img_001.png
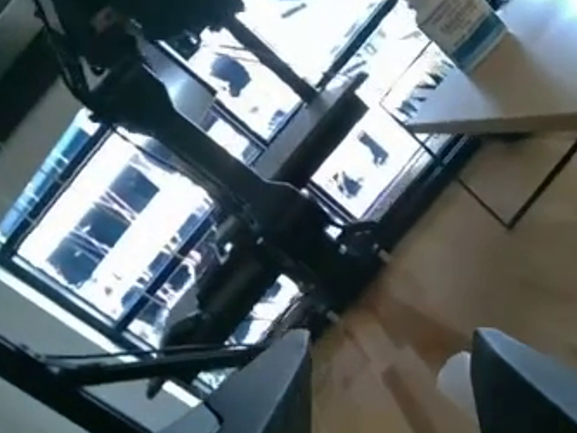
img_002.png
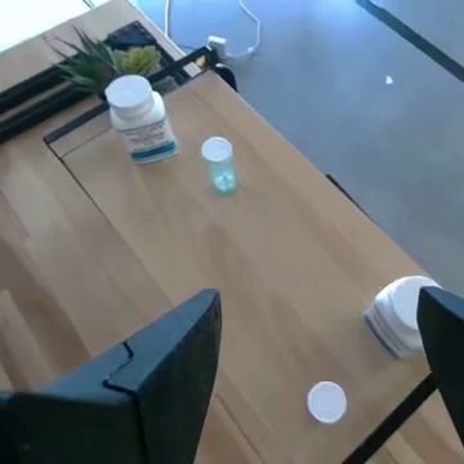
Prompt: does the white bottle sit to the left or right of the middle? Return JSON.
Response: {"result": "left"}

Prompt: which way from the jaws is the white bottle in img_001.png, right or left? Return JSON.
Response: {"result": "right"}

